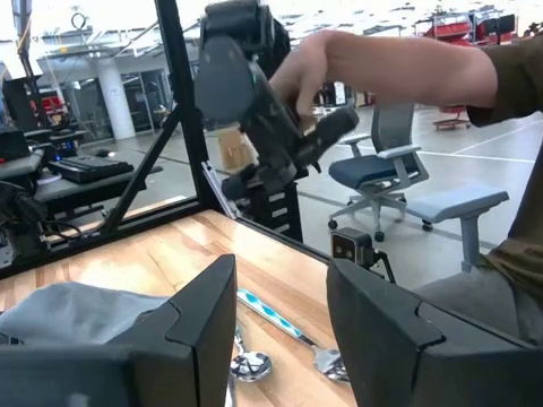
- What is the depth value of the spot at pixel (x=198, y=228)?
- About 0.701 m
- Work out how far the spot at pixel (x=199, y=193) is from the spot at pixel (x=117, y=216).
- About 0.179 m
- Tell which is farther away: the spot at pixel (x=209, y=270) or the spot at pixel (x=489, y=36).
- The spot at pixel (x=489, y=36)
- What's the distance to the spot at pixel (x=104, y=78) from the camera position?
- About 4.204 m
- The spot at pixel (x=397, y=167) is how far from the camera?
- About 2.428 m
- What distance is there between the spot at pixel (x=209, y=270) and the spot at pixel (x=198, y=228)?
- About 0.622 m
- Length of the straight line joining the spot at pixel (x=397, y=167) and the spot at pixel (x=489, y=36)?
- About 3.206 m
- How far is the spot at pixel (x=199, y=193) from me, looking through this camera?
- About 0.795 m
